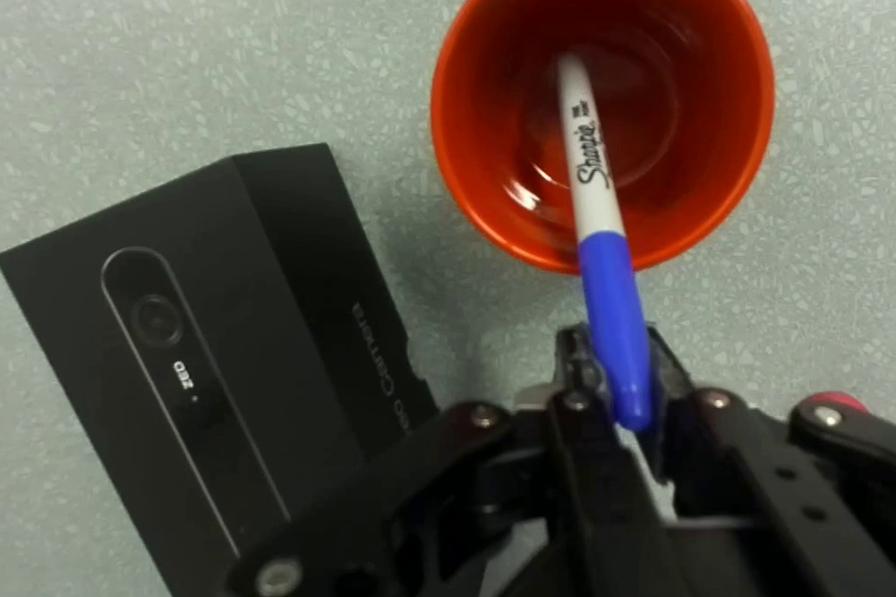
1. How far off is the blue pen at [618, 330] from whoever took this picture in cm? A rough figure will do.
15 centimetres
